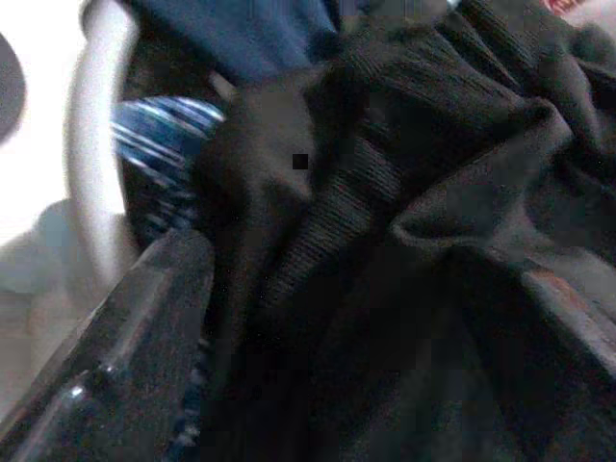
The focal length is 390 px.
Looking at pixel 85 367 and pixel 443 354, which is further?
pixel 443 354

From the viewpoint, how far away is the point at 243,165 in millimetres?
108

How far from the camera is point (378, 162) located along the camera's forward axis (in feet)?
0.364

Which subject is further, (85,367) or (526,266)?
(526,266)

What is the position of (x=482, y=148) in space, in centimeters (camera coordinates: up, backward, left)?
(2.3, -10.8, -4.8)

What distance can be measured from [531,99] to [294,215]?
7.4 centimetres

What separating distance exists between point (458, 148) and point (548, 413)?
70 mm

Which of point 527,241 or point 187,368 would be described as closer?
point 187,368

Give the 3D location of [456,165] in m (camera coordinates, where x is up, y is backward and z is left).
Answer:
(0.018, -0.111, -0.042)

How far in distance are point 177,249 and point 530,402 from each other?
0.238 feet

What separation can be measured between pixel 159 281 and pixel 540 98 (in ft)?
0.358

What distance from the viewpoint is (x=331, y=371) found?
4.01 inches

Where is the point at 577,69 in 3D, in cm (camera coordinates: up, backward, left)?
(4.9, -11.9, -8.2)

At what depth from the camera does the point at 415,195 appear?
0.110 metres

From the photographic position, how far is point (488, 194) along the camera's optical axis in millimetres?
103

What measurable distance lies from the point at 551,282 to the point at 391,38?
0.291 feet

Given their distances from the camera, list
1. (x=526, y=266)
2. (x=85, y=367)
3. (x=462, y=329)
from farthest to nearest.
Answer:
(x=462, y=329)
(x=526, y=266)
(x=85, y=367)

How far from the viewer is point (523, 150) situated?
0.102 metres

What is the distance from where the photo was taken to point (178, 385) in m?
0.077

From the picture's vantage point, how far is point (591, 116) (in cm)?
11.7

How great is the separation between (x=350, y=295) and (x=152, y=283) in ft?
0.166

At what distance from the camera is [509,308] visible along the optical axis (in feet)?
0.248

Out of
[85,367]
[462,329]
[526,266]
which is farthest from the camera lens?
[462,329]
